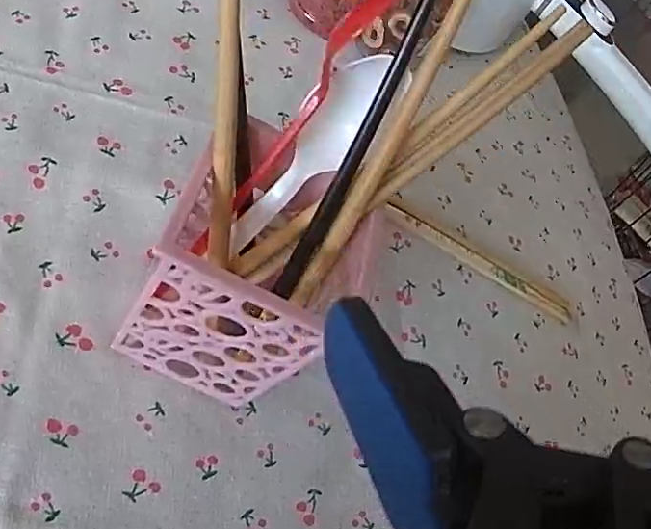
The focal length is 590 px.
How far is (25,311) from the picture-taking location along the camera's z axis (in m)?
0.242

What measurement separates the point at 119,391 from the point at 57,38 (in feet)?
0.700

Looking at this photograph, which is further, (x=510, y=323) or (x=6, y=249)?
(x=510, y=323)

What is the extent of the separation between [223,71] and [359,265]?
0.087 m

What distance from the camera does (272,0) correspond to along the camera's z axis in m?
0.423

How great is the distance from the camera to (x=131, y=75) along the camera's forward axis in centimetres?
32.4

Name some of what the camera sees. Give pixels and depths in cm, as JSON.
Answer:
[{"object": "table", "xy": [80, 514], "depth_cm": 21.9}, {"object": "white spoon", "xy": [330, 128], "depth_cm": 21.6}, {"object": "pink openwork holder", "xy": [224, 321], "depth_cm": 20.6}]

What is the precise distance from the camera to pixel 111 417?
244mm

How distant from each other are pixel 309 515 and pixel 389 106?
0.619 ft

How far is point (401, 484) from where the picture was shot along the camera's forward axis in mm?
90

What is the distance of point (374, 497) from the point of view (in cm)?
29.1

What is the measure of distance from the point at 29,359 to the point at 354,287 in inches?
5.62

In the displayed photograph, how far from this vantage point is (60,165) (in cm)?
27.8

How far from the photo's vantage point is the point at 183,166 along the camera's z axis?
31.7 centimetres

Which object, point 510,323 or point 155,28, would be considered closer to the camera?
point 155,28

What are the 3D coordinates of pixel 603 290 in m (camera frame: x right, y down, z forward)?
(0.240, 0.031, 0.468)

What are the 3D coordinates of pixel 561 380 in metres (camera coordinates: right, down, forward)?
(0.174, 0.087, 0.399)

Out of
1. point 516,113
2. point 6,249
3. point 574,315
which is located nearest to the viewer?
point 6,249
